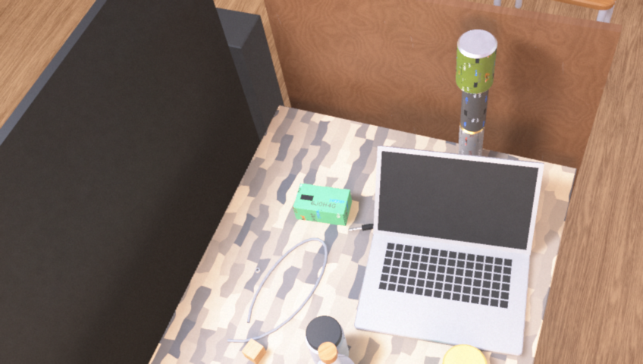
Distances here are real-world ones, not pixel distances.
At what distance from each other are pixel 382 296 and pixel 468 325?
0.597 ft

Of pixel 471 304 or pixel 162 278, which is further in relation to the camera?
pixel 162 278

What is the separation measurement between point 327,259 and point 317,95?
1.615ft

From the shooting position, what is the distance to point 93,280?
1.40 m

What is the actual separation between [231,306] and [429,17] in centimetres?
73.9

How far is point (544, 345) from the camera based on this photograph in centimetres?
230.8

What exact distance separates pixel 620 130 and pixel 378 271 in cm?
165.1

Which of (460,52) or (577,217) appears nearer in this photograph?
(460,52)

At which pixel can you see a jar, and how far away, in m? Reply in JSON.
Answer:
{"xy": [324, 334], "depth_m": 1.326}

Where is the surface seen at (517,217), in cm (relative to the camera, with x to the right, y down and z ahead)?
(40.2, 7.2, 145.4)

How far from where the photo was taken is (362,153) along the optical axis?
1694 millimetres

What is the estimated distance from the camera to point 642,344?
226.9cm

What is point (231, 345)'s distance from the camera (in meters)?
1.47

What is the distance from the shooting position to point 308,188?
62.80 inches

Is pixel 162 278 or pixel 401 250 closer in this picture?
pixel 401 250

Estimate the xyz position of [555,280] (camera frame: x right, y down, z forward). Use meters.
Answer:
(0.801, 0.339, 2.426)

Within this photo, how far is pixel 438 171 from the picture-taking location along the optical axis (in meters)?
1.46

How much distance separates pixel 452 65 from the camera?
1566mm
